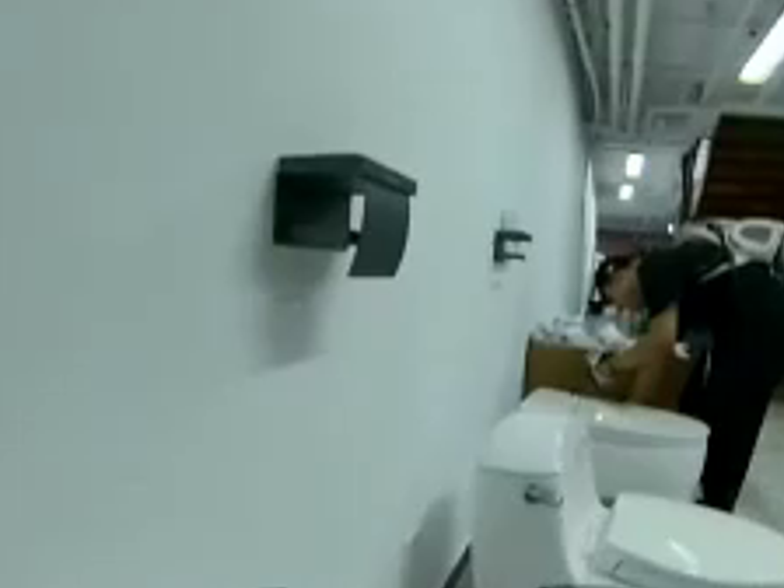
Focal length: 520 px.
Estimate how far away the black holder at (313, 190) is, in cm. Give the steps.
True size ~ 10.0 cm
Edge pixels: (336, 247), (349, 154)
Size in the image = sqrt((349 - 336)**2 + (247 - 154)**2) = 94 px
Depth = focal length * true size / size in the image = 520 * 10.0 / 94 = 55.3 cm
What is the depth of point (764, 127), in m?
4.538
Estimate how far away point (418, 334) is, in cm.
103.0
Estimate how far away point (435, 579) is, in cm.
135.7
